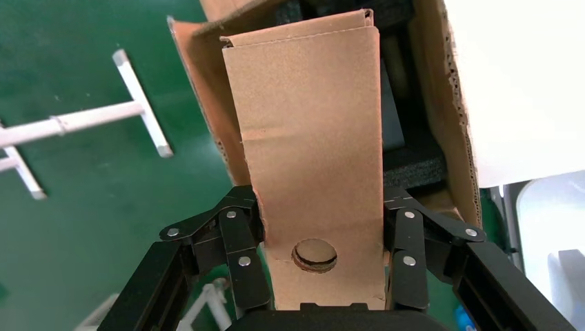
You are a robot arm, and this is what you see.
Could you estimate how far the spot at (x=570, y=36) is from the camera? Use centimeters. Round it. 42 centimeters
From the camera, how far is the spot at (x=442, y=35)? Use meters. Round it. 0.30 meters
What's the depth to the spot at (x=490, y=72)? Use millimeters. 464 millimeters
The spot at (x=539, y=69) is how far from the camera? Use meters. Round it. 0.45 meters
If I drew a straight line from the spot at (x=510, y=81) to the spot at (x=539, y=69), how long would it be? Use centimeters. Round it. 4 centimeters
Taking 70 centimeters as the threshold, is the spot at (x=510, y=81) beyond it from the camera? no
